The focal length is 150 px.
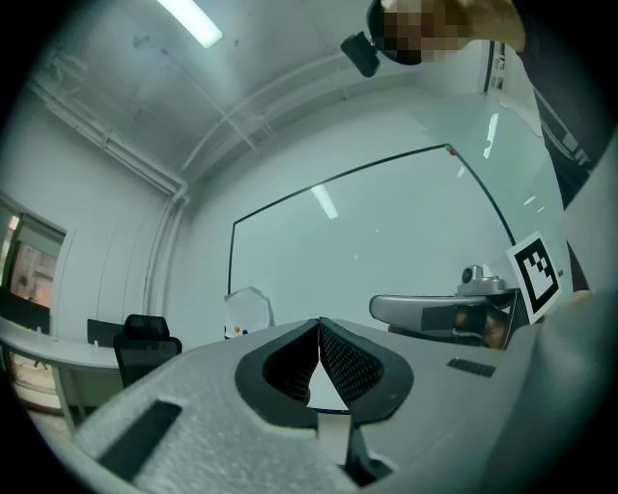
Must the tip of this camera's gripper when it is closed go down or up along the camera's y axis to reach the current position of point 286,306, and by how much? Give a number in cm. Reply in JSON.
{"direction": "down", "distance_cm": 16.3}

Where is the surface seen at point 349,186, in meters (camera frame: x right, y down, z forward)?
(0.143, -0.238, 0.552)

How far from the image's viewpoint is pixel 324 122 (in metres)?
1.38

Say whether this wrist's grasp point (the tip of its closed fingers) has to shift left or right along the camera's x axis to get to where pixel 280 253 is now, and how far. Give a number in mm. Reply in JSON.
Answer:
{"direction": "left", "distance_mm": 141}

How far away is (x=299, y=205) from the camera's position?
2.047ft

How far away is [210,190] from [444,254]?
2832 millimetres

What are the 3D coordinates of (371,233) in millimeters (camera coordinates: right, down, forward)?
(187, -38, 451)

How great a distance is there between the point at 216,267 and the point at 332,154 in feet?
4.79

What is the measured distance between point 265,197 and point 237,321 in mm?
1058

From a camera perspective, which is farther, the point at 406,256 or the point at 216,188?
the point at 216,188

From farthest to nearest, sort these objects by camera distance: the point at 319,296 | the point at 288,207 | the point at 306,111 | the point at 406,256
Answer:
the point at 306,111, the point at 288,207, the point at 319,296, the point at 406,256

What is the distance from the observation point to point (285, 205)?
66.3cm

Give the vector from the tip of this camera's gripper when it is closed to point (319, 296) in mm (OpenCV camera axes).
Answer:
(10, 111, 344)

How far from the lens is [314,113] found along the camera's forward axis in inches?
62.20

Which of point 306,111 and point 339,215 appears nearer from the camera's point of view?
point 339,215

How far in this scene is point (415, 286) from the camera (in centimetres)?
34.2

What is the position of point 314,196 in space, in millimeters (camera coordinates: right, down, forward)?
(4, -214, 607)

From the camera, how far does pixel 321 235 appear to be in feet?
1.73

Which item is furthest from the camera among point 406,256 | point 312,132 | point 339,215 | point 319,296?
point 312,132

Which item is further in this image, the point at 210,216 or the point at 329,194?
the point at 210,216

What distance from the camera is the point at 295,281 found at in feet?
1.67

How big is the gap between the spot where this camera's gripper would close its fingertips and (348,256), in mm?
365

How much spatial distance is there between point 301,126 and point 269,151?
1.696 feet

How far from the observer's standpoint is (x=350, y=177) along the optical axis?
56.6 centimetres

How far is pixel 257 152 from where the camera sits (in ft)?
5.29

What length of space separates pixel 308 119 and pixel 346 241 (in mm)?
1981

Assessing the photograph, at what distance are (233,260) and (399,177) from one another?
0.84 meters
